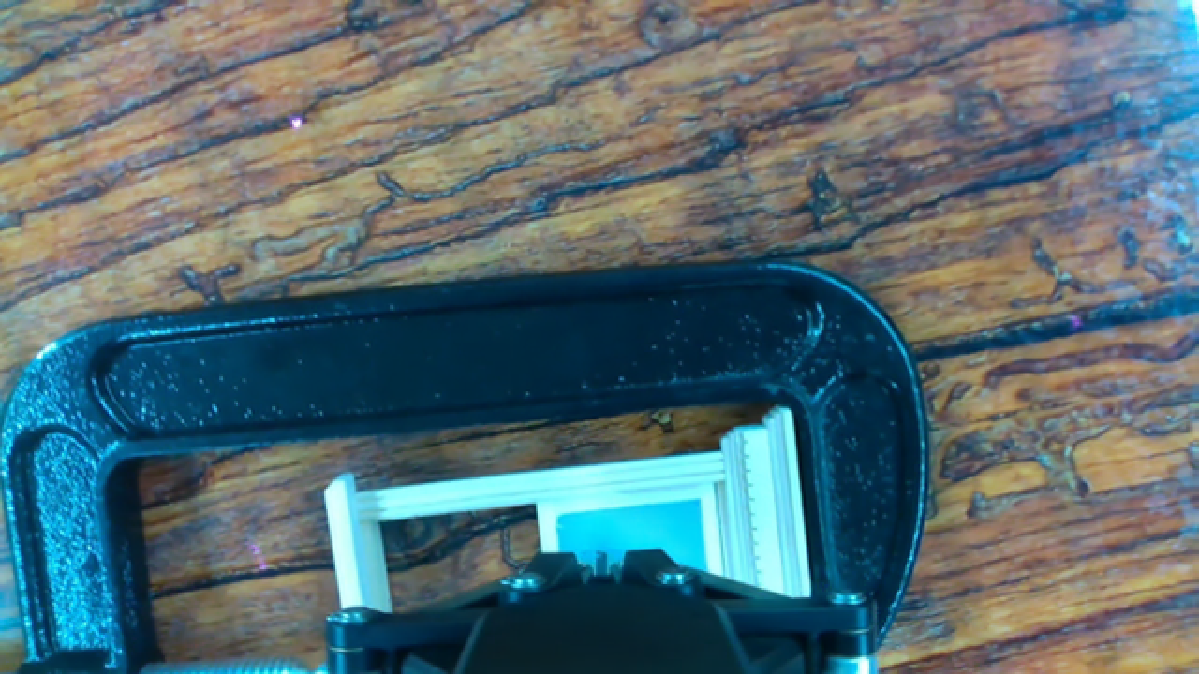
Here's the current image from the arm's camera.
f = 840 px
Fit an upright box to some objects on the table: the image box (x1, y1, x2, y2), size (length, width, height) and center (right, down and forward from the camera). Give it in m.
- white plastic frame: [324, 408, 811, 612], [0.144, 0.056, 0.025], [-0.010, 0.057, 0.269] m

